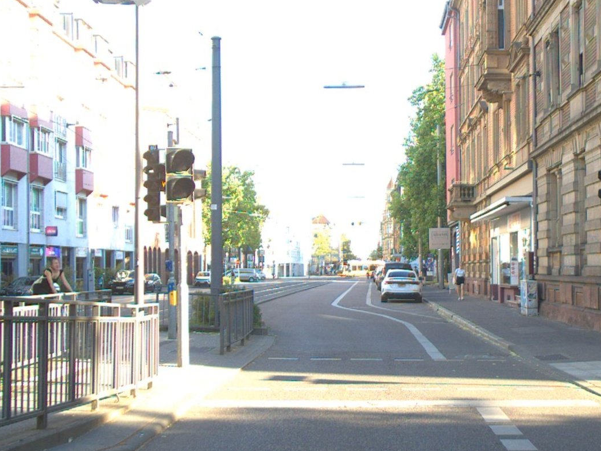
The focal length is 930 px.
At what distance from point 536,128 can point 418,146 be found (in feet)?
151

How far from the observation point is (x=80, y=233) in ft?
215

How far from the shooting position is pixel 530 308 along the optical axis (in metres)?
27.1

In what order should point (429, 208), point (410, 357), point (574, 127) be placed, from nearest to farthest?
point (410, 357), point (574, 127), point (429, 208)

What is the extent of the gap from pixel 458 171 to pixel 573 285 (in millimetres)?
29694

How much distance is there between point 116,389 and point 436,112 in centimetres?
6150

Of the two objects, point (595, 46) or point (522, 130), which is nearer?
point (595, 46)

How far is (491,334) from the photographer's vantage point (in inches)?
815

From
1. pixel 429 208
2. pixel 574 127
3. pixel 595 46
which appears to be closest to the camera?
pixel 595 46

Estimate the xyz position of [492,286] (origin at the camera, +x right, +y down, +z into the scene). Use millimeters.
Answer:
(8195, 2504, 39050)

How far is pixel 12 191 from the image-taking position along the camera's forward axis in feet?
175

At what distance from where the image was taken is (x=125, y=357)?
9786mm

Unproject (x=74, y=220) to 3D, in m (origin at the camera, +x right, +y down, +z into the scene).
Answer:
(-14.90, -0.31, 63.31)

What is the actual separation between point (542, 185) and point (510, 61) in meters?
6.00

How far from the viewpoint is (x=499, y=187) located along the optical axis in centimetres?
3578

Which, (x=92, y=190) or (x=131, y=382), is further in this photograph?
(x=92, y=190)

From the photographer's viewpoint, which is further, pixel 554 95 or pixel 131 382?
pixel 554 95

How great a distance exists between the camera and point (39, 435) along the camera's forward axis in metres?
7.15

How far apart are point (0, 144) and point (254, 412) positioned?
44.8m

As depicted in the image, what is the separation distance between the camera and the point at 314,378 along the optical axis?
12.5m

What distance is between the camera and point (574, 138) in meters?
23.0

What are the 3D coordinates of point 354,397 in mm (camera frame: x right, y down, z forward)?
(618, 1872, 10544)

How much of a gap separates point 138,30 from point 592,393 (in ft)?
22.2
